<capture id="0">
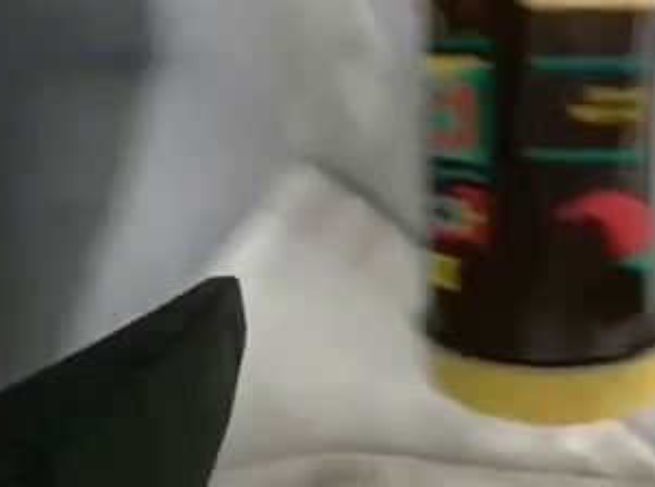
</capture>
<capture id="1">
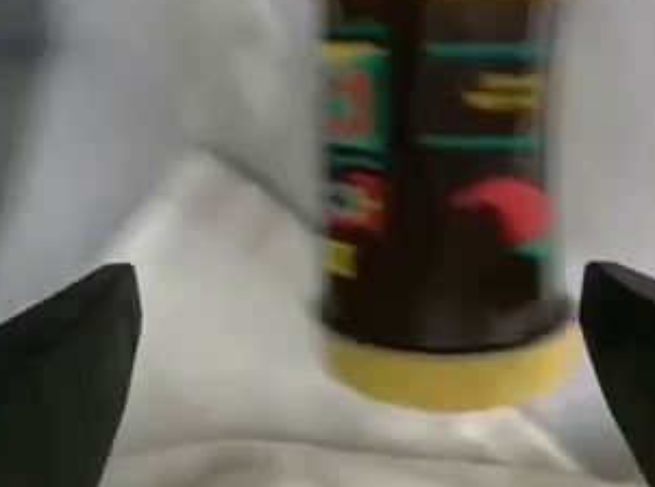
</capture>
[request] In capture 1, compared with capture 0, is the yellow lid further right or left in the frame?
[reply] Left.
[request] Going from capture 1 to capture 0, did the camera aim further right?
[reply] No.
